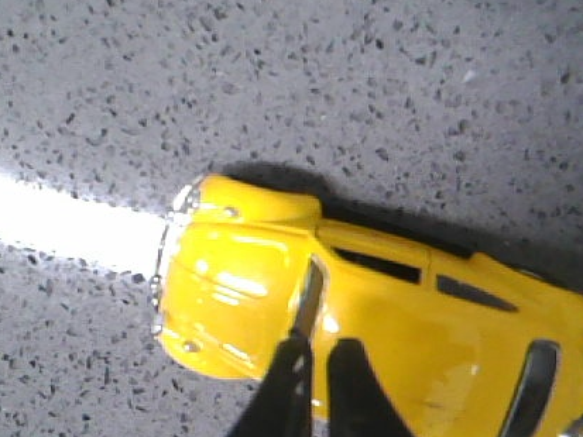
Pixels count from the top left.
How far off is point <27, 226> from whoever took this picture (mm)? 192 mm
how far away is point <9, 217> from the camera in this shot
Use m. 0.192 m
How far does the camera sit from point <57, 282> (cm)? 19.2 cm
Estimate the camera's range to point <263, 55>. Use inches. 7.0 in
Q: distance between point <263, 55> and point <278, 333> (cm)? 7.2 cm
